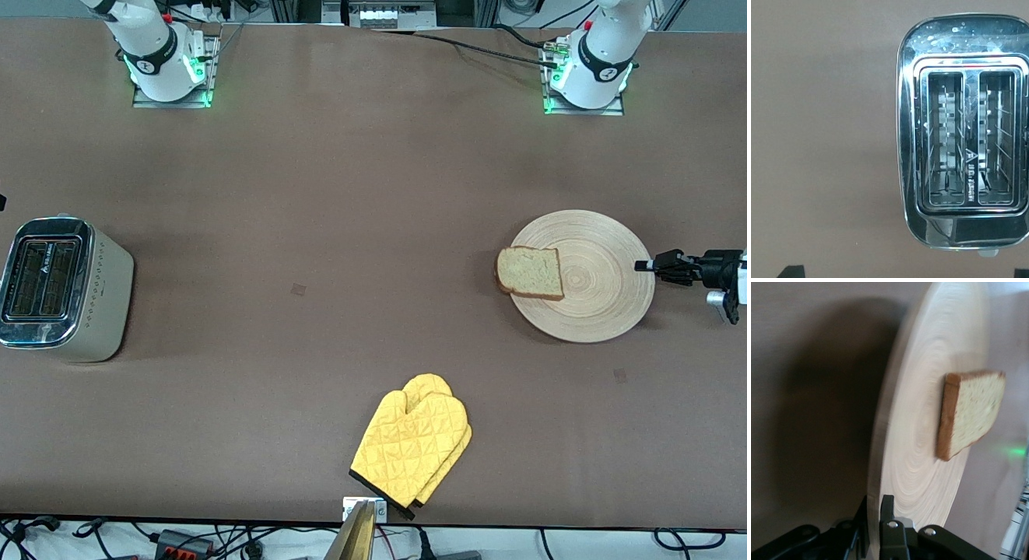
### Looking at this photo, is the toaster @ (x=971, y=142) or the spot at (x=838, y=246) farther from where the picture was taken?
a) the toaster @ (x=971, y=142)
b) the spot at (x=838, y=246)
b) the spot at (x=838, y=246)

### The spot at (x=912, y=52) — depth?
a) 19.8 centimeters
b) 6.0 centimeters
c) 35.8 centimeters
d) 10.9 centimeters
c) 35.8 centimeters

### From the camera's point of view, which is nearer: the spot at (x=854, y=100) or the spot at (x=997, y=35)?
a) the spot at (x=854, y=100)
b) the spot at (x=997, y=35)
b) the spot at (x=997, y=35)

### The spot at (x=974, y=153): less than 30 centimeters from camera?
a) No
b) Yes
a) No

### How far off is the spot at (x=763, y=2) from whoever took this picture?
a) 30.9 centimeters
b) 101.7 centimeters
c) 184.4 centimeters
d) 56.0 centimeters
d) 56.0 centimeters

